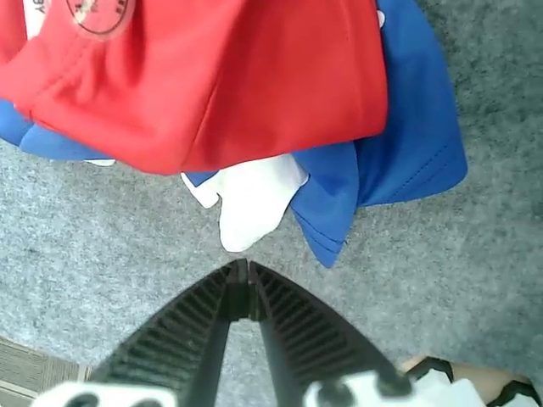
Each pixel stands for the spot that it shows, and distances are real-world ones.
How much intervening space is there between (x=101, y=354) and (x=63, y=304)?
0.045 meters

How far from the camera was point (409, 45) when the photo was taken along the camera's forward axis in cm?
17.6

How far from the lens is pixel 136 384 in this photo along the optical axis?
0.077 m

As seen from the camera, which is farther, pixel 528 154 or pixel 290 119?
pixel 528 154

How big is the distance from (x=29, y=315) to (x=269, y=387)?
0.599 ft

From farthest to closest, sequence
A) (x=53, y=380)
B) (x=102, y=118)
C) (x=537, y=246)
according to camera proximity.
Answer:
1. (x=53, y=380)
2. (x=537, y=246)
3. (x=102, y=118)

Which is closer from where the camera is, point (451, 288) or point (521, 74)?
point (521, 74)

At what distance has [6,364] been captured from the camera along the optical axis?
3.801ft

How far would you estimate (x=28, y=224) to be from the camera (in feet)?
0.872

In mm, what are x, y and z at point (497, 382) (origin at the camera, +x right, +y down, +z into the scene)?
(150, 118, 252)

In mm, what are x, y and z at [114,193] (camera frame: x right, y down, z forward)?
(-102, -7, 252)

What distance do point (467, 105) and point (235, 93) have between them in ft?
0.472

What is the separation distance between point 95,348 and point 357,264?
198 mm

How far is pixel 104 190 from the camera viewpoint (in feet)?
0.829

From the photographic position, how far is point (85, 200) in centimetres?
25.6

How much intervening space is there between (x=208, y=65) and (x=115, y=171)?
155 millimetres

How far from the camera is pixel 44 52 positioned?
0.414ft

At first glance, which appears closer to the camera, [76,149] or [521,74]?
[76,149]

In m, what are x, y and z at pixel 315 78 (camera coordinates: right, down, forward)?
(0.018, -0.052, 0.156)

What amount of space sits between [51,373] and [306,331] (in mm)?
1330

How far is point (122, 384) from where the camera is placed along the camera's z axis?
0.253 ft

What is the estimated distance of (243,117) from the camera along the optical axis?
0.466ft

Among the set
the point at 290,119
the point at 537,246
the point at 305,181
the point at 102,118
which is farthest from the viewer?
the point at 537,246
